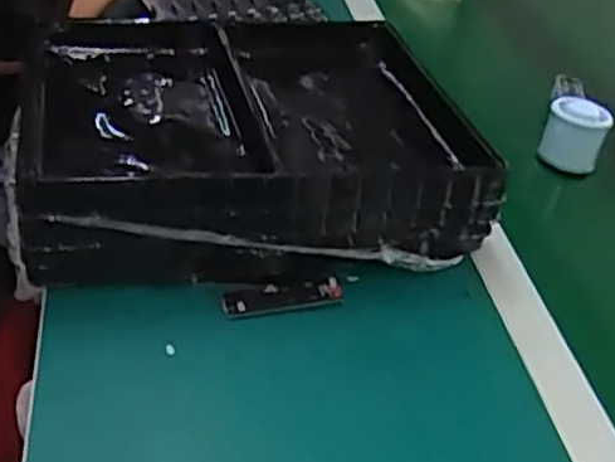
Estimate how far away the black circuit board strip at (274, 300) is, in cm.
61.7
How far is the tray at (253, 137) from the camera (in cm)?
73.1
